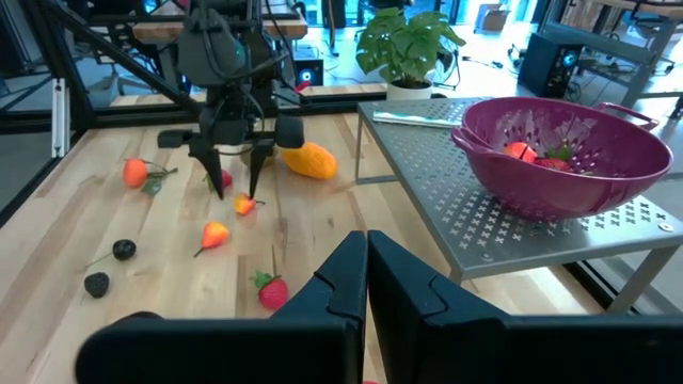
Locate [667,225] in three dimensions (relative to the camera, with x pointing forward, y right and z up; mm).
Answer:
(294, 281, -30)

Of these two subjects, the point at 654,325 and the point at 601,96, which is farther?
the point at 601,96

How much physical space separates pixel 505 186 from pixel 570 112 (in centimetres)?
13.7

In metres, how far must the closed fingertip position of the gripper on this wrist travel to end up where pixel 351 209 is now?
0.412

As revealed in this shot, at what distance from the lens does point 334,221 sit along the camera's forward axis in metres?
0.497

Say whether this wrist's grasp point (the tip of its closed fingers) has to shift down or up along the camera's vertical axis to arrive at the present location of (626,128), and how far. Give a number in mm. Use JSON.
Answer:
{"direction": "up", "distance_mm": 71}

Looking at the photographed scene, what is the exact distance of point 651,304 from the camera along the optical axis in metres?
0.374

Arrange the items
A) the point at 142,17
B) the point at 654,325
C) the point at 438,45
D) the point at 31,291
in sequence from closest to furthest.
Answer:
the point at 654,325 < the point at 31,291 < the point at 438,45 < the point at 142,17

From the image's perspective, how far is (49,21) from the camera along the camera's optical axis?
591 millimetres

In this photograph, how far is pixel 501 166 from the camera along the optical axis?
0.246 metres

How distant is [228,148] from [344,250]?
610 mm

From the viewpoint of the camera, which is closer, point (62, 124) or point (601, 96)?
point (62, 124)

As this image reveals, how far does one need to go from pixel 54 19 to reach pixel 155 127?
0.234m

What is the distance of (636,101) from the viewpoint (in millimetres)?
2809

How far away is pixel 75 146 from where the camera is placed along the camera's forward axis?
0.656 metres

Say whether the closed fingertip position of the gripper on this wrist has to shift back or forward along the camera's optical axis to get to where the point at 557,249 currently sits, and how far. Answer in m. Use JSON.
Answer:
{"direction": "forward", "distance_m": 0.160}

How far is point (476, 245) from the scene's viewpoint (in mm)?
271

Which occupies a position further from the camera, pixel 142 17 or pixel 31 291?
pixel 142 17

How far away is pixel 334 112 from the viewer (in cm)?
80.3

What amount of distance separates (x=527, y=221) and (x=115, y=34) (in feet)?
6.323

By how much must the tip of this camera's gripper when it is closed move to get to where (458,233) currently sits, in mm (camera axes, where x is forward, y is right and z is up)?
(175, 87, -17)

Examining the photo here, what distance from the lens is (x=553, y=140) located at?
332 mm

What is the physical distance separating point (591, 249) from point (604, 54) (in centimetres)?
374.6

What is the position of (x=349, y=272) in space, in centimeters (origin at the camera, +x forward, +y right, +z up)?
(7.5, 0.2, -1.8)

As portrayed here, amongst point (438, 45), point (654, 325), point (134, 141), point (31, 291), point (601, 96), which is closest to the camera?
point (654, 325)

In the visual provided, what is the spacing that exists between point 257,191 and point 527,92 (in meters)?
3.440

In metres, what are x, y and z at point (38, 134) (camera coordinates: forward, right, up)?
(0.693, -0.603, 0.111)
